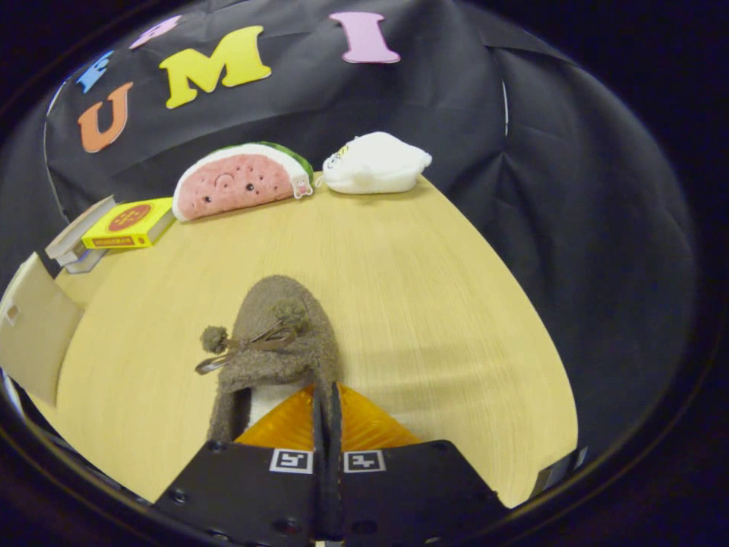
### Compare the depth of the watermelon-slice plush at (238,181) and the wooden table at (421,289); which is closer to the camera?
A: the wooden table
B: the watermelon-slice plush
A

### Estimate the real-world distance between the spot at pixel (530,347) and the watermelon-slice plush at (238,181).
A: 0.27 m
B: 0.52 m
C: 0.14 m
B

### From the camera's point of view, is the spot at pixel (530,347) or the white plush at (375,163) farther away?
A: the white plush at (375,163)
B: the spot at pixel (530,347)
A

### I want the one farther from the camera, the spot at pixel (322,122) or the spot at pixel (423,157).
A: the spot at pixel (322,122)
B: the spot at pixel (423,157)
A

### I want to know how far the spot at pixel (178,403) is from the camera.
A: 0.14 m
B: 0.09 m
C: 0.06 m
A

### the depth at the spot at pixel (174,178)?
A: 1.07 m
B: 0.58 m
C: 0.31 m
D: 0.17 m
B

